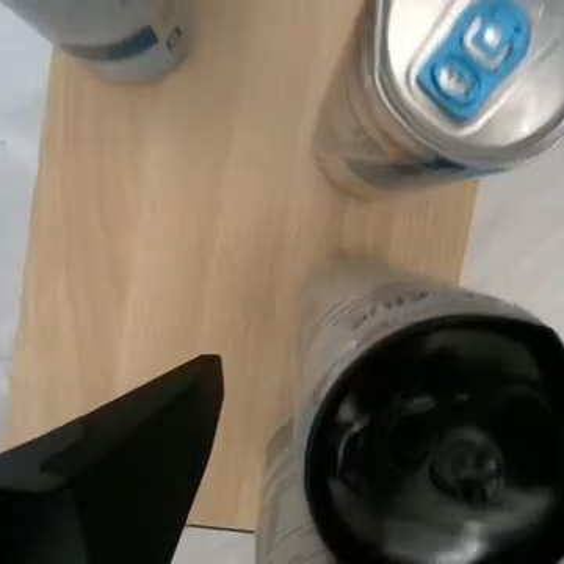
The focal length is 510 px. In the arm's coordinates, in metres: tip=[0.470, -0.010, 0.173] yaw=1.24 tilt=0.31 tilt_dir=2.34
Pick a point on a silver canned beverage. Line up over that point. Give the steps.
Silver canned beverage: at (441, 439)
Spot straight below the gripper: (389, 375)
Offset right in the picture: about 0.003 m
Offset up in the picture: about -0.005 m
Picture right, in the arm's axes = (cos(yaw), sin(yaw)) = (cos(1.24), sin(1.24)) = (0.325, 0.946)
Picture up, in the arm's axes = (-sin(yaw), cos(yaw)) = (-0.946, 0.325)
Move = offset right * picture right + offset up * picture up = 0.003 * (0.325, 0.946) + (-0.005) * (-0.946, 0.325) = (0.006, 0.001) m
Goal = tip + move = (0.470, -0.010) + (0.006, 0.001) = (0.476, -0.009) m
Distance to move = sqrt(0.006^2 + 0.001^2) = 0.006 m
Lined up before the move (within 0.02 m)? 0.006 < 0.02, so yes
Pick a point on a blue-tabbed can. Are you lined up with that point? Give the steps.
Blue-tabbed can: at (480, 79)
Spot straight below the gripper: (389, 375)
Offset right in the picture: about 0.016 m
Offset up in the picture: about 0.061 m
Picture right, in the arm's axes = (cos(yaw), sin(yaw)) = (cos(1.24), sin(1.24)) = (0.325, 0.946)
Picture up, in the arm's axes = (-sin(yaw), cos(yaw)) = (-0.946, 0.325)
Move = offset right * picture right + offset up * picture up = 0.016 * (0.325, 0.946) + 0.061 * (-0.946, 0.325) = (-0.053, 0.035) m
Goal = tip + move = (0.470, -0.010) + (-0.053, 0.035) = (0.417, 0.025) m
Distance to move = sqrt((-0.053)^2 + 0.035^2) = 0.064 m
Lined up (within 0.02 m)? 0.064 >= 0.02, so no
